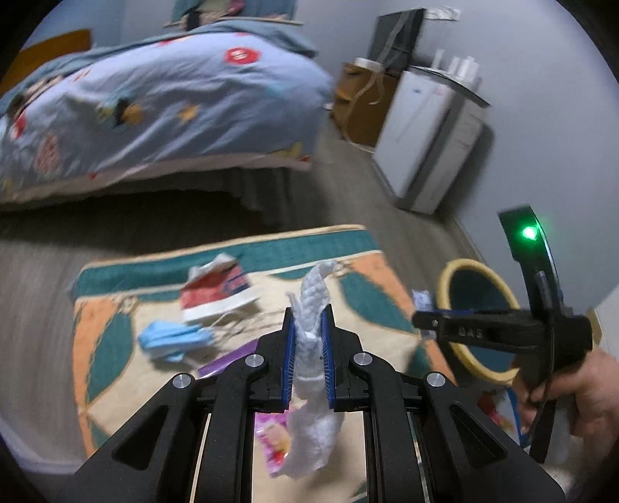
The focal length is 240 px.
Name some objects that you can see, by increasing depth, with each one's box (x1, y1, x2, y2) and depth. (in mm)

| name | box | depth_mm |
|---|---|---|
| pink snack wrapper | [254, 411, 291, 477] | 203 |
| blue face mask | [137, 321, 214, 363] | 210 |
| purple wrapper | [198, 339, 258, 378] | 213 |
| yellow-rimmed trash bin | [435, 259, 520, 386] | 440 |
| white mini fridge | [373, 67, 489, 214] | 666 |
| brown wooden cabinet | [332, 63, 398, 147] | 1214 |

